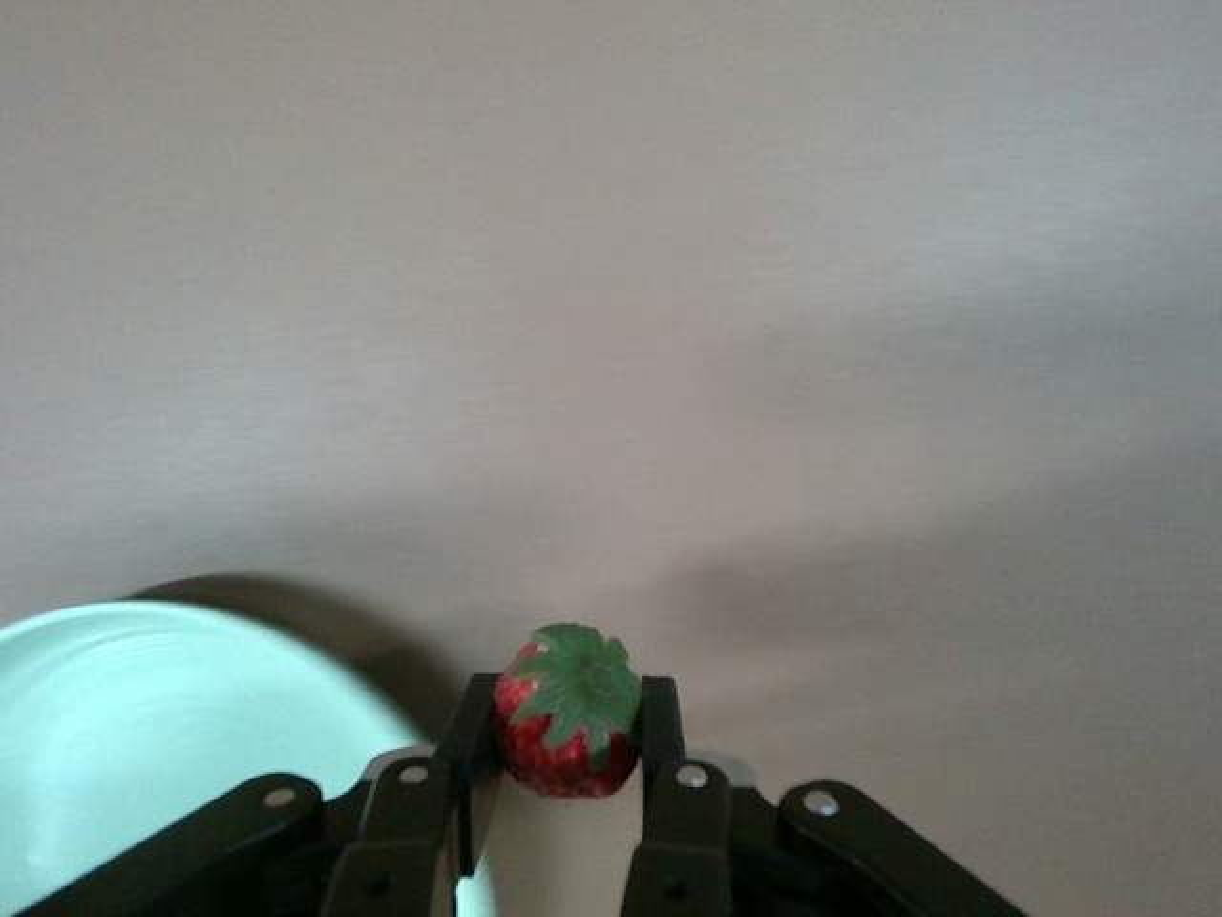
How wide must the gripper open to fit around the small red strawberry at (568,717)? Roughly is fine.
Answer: 3 cm
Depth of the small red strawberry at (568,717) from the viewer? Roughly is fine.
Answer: 13 cm
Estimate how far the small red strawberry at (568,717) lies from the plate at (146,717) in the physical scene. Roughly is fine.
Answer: 18 cm
